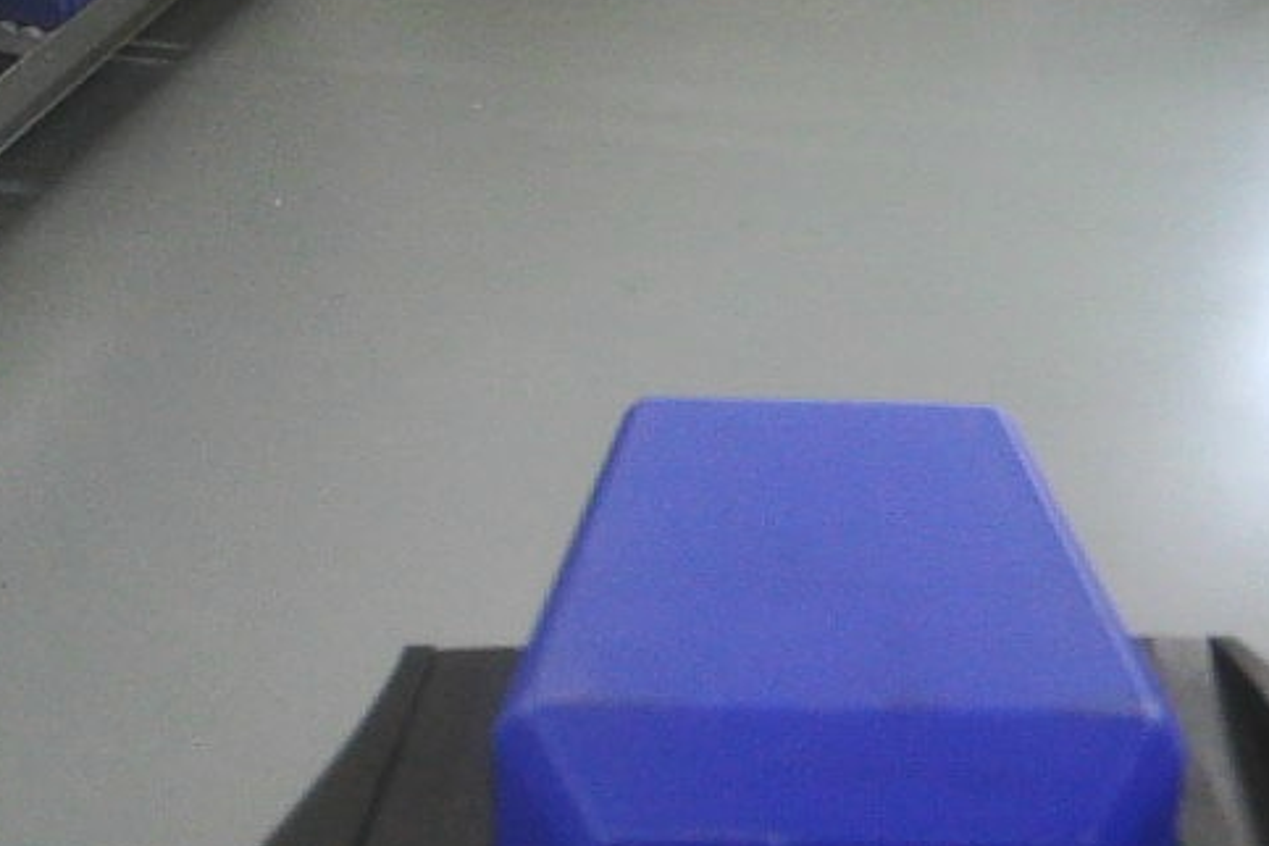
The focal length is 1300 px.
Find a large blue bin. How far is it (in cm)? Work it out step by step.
Pixel: (842, 755)
Edges: (497, 725), (1173, 725)
Size in the image = 1173 - 497 = 676 px
Actual size ≈ 4.2 cm
Depth = focal length * actual size / size in the image = 1300 * 4.2 / 676 = 8.1 cm
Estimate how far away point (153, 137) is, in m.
2.102
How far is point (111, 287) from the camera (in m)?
1.788
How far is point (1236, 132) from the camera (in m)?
2.203
